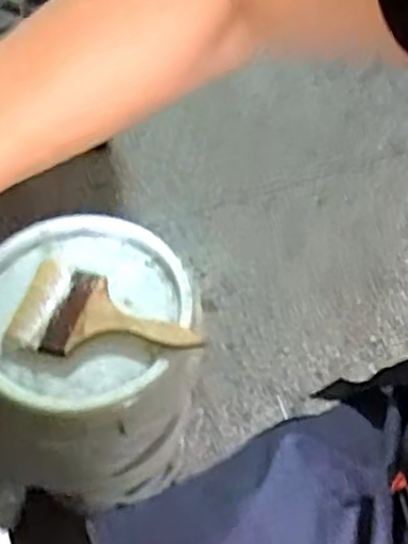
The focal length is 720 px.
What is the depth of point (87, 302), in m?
0.769
